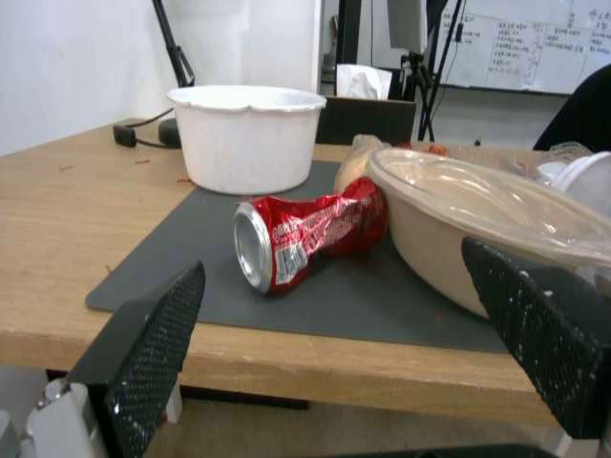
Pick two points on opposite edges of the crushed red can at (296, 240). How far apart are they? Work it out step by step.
True span: about 13.9 cm
Endpoints: (235, 252), (386, 223)
Apparent span = sqrt((386 - 235)^2 + (252 - 223)^2) = 154 px
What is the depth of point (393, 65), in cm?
244.8
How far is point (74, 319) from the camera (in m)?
0.23
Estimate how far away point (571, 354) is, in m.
0.07
